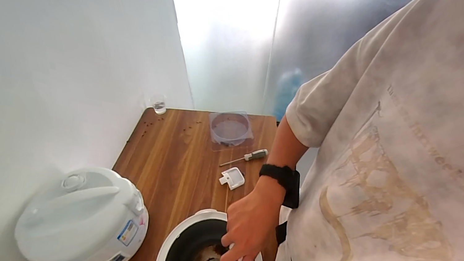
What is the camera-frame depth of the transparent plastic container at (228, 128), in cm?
84.2
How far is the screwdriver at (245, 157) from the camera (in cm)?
75.0
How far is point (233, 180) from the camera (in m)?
0.694
